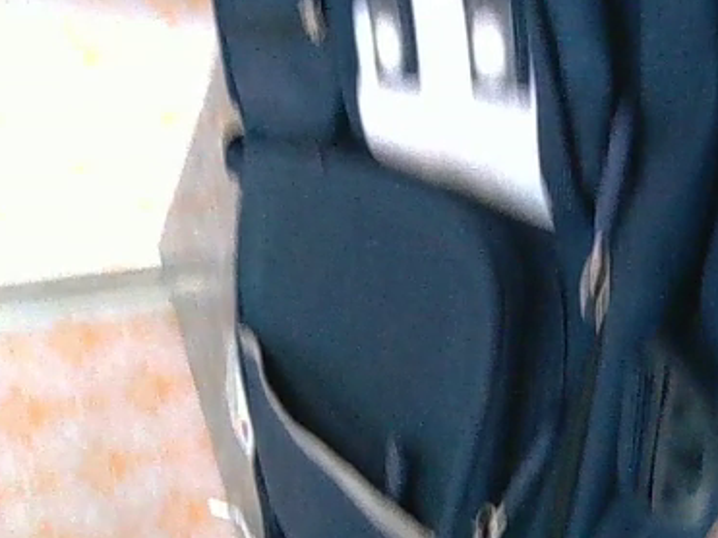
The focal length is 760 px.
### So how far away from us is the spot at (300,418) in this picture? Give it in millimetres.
342

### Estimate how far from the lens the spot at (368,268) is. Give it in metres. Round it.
0.27

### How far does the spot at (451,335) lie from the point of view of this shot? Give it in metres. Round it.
0.22

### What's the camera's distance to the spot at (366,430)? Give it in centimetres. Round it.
28

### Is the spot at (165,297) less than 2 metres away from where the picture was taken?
Yes

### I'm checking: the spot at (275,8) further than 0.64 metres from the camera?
No

